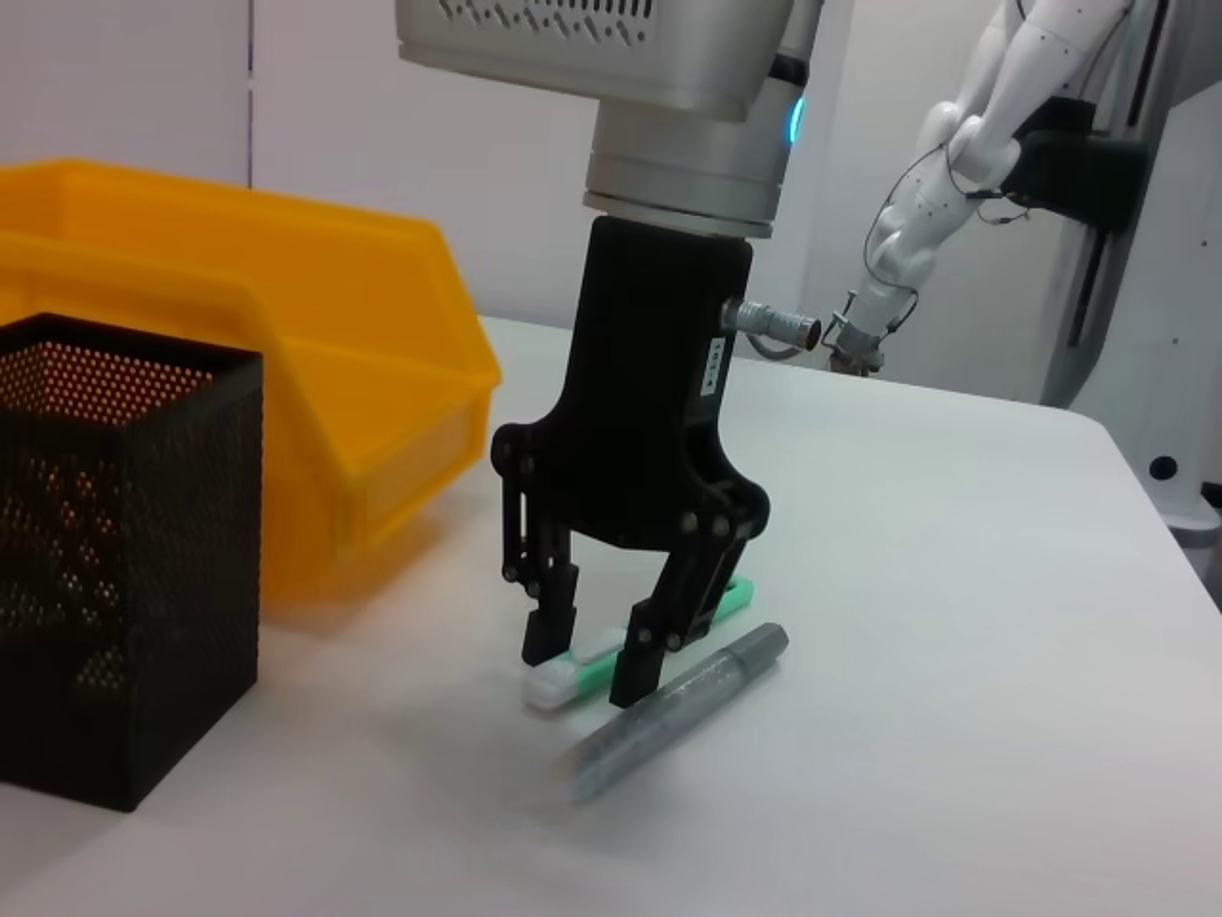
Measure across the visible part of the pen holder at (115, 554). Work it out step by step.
Physical span ≈ 13.4 cm
Edge pixels: (131, 331), (131, 810)
Span in the image = 810 - 331 = 479 px
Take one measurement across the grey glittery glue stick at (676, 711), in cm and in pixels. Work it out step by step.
Physical span ≈ 1.6 cm
Edge pixels: (660, 687), (689, 730)
Span in the image = √((689 - 660)² + (730 - 687)²) = 52 px
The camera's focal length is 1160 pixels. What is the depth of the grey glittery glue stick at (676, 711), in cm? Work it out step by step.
Distance = focal length · physical span / span in the image = 1160 · 1.6 / 52 = 35.7 cm
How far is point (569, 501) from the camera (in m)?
0.329
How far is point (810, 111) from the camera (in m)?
0.772
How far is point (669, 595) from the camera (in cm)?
33.1
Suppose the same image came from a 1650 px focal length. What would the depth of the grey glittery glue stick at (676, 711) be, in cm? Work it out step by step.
Distance = focal length · physical span / span in the image = 1650 · 1.6 / 52 = 50.8 cm
